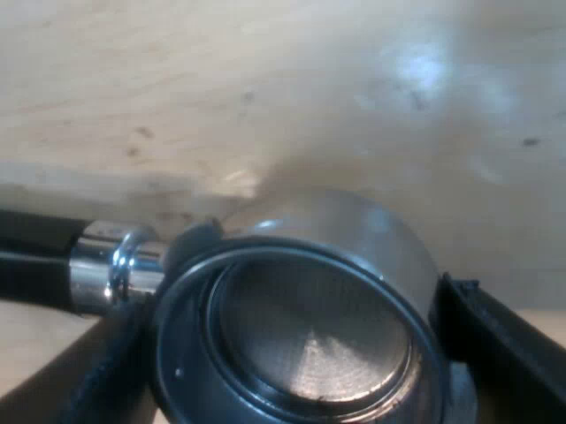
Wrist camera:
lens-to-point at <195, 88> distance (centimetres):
14
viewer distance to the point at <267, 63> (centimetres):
13
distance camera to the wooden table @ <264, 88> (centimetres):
13
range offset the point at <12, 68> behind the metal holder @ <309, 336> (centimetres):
2
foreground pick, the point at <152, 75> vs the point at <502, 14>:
point at <502, 14>
